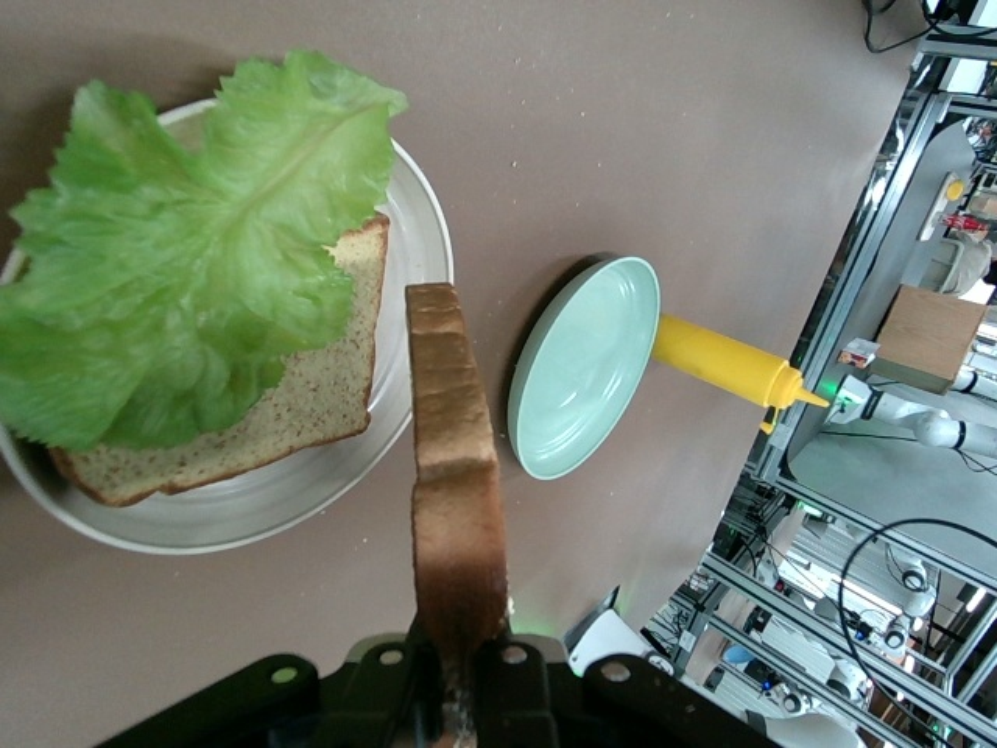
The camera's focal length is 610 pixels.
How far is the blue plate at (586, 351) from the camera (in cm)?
50.2
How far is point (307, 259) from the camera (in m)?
0.22
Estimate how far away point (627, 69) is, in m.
0.41
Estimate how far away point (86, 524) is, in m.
0.22
